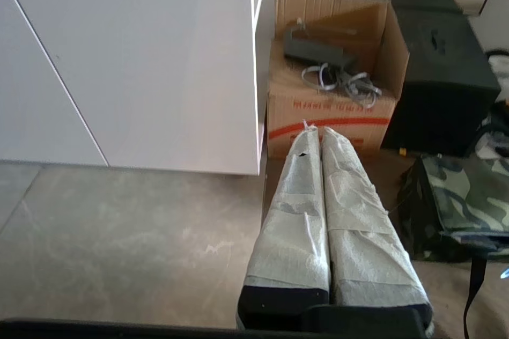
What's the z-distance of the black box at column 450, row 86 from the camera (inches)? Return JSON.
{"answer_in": 33.3}
